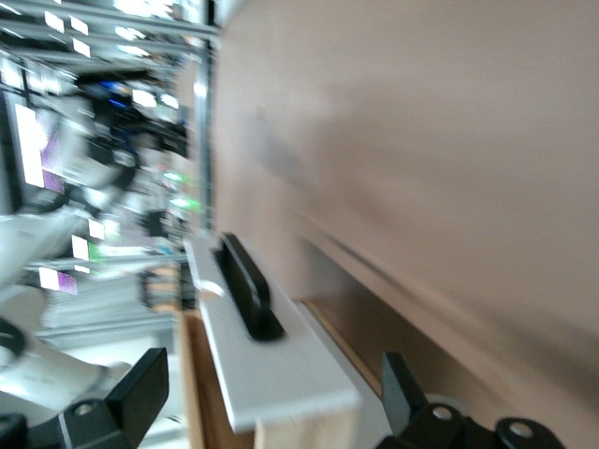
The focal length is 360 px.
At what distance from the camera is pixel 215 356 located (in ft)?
0.829

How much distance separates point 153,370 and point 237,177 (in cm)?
100.7

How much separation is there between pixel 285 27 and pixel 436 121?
1.501ft

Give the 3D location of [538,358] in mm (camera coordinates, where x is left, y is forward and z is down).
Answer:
(-150, 227, 84)

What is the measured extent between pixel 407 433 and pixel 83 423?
0.291ft

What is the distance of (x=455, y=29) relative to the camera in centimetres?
28.2

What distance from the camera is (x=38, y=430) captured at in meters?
0.104

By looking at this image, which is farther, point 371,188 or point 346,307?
point 346,307

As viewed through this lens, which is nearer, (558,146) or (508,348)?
(558,146)

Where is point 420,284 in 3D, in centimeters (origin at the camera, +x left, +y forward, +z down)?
(-10.9, 33.2, 5.4)

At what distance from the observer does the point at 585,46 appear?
196mm

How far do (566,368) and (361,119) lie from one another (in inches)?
12.10

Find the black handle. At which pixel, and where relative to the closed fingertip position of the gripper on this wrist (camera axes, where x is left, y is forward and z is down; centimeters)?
(245, 285), offset (4.0, 16.5, -0.5)

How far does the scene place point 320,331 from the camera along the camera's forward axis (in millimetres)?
499

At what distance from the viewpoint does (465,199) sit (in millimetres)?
278

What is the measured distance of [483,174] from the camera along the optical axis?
0.860 ft

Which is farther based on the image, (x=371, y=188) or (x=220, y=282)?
(x=371, y=188)

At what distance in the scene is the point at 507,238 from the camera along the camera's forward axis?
24.5 centimetres
